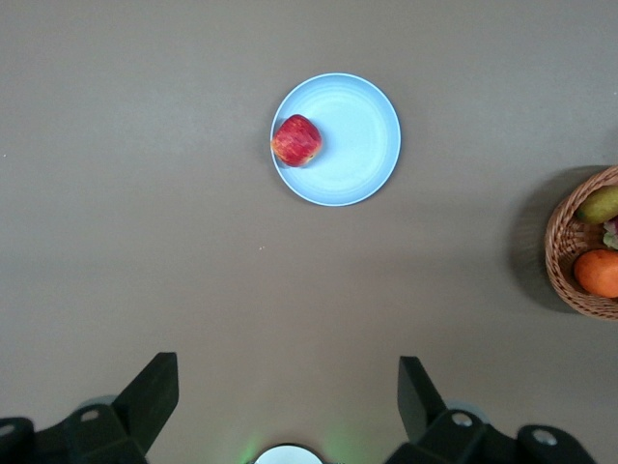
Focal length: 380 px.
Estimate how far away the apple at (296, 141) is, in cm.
54.3
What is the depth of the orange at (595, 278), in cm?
57.9
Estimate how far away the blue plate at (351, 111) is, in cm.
57.3
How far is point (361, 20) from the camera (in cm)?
56.1
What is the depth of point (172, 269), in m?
0.653
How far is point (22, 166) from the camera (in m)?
0.625
